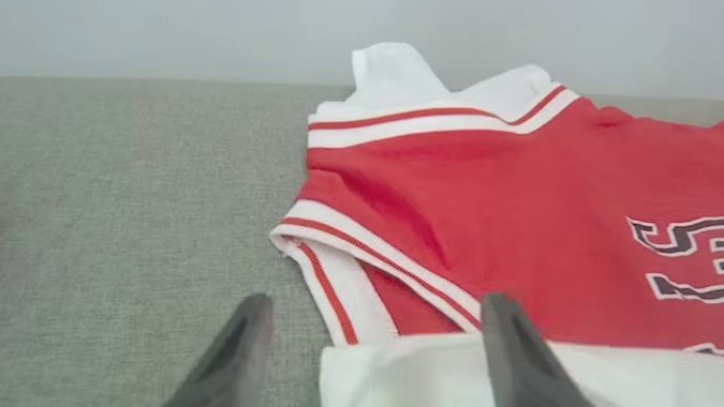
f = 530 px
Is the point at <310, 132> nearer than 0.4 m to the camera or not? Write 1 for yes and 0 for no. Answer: 1
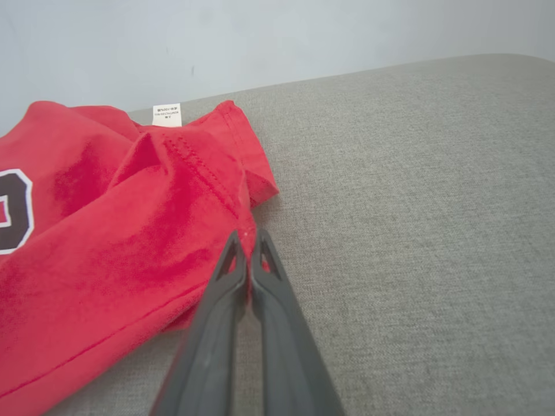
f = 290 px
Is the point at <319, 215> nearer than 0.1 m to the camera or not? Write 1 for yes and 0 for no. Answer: 0
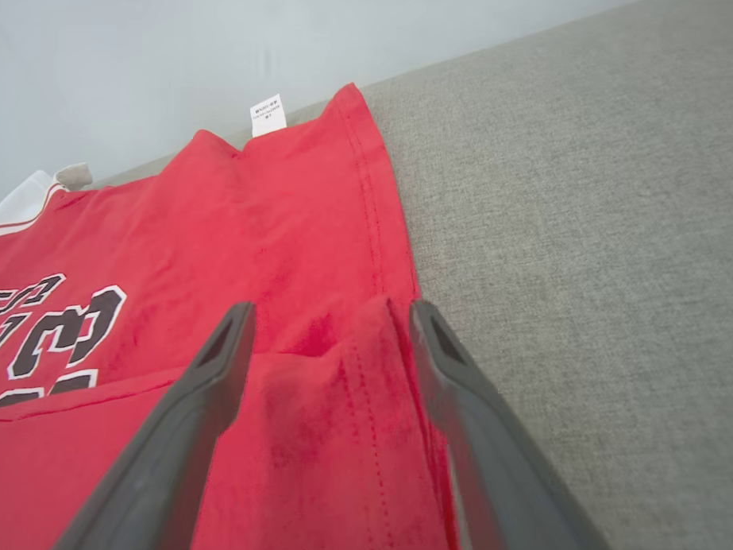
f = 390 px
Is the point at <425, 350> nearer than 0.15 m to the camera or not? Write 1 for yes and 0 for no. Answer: 1
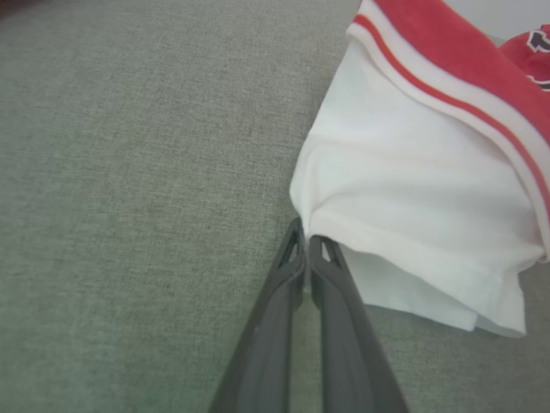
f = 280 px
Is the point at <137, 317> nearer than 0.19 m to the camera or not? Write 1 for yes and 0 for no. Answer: 1
